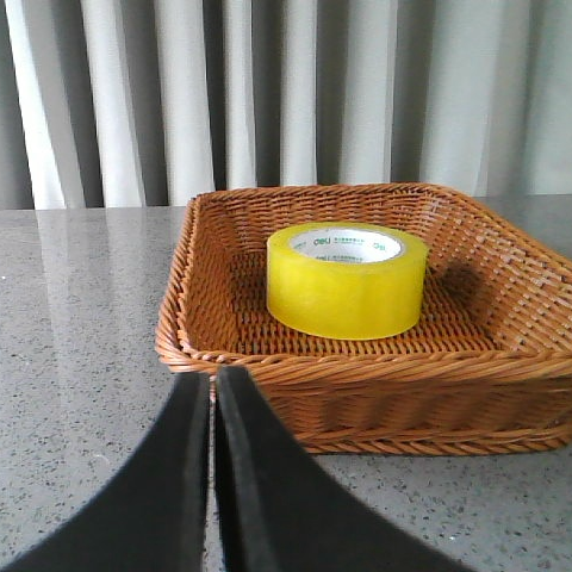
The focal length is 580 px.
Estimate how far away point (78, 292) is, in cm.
51.6
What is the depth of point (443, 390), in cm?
26.5
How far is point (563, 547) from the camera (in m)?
0.25
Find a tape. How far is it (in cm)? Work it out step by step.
Location: (346, 280)
Opposite edges: (267, 280), (423, 280)
Apparent size = 423 - 267 = 156 px
Real size ≈ 10.7 cm
Depth = focal length · real size / apparent size = 580 · 10.7 / 156 = 39.8 cm
